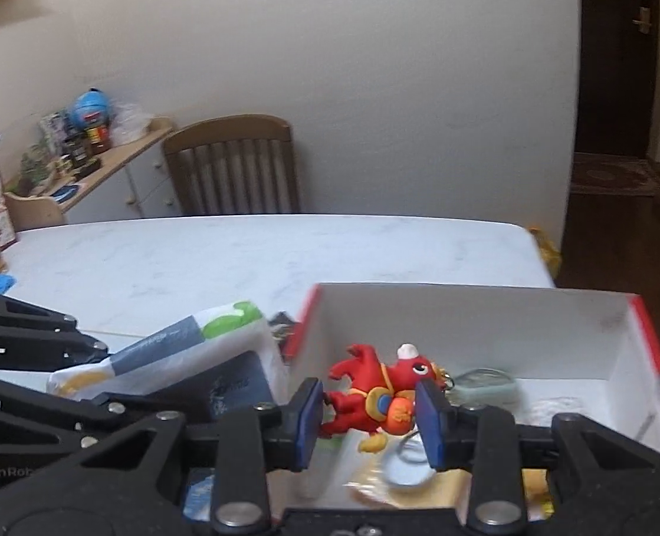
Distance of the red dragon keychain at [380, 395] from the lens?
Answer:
Close to 5.6 in.
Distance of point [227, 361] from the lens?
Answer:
Close to 7.7 in.
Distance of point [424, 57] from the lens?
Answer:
Close to 44.4 in.
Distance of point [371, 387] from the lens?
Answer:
Close to 5.7 in.
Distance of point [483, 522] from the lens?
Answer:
Close to 2.0 in.
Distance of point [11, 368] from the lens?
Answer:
Close to 6.5 in.
